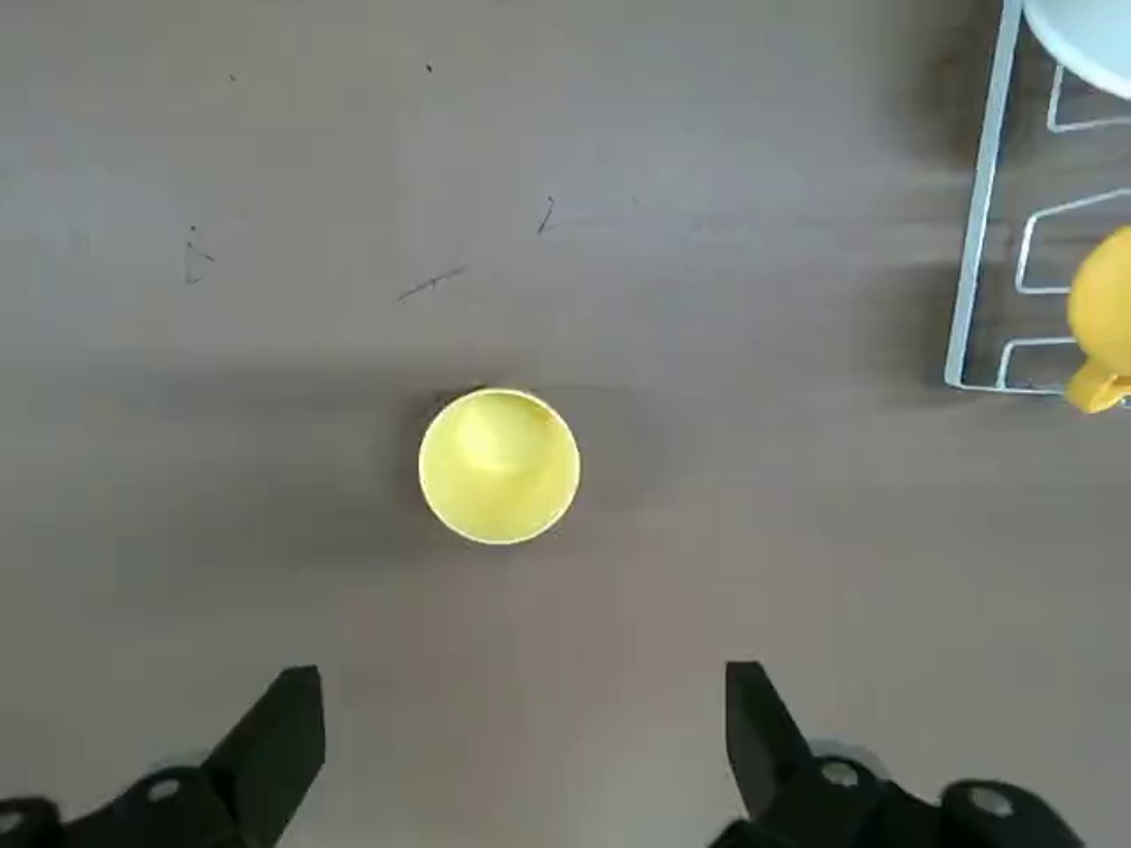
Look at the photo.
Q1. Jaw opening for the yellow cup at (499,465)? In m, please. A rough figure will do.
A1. ~0.08 m

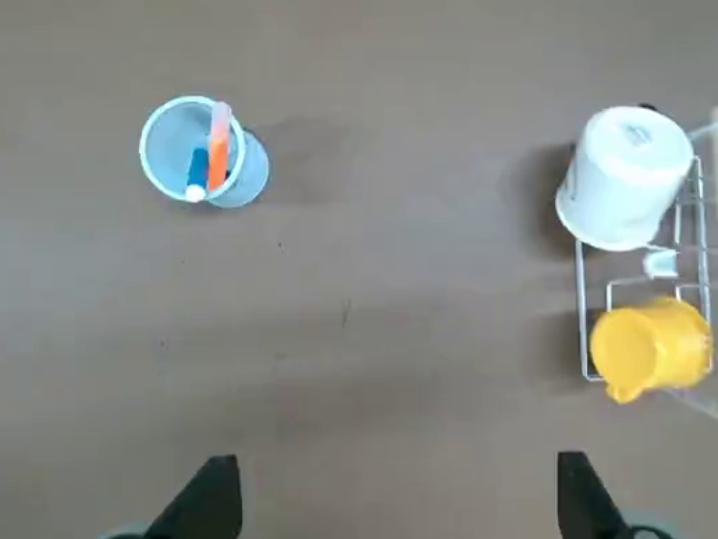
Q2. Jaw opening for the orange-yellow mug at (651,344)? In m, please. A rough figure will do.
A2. ~0.07 m

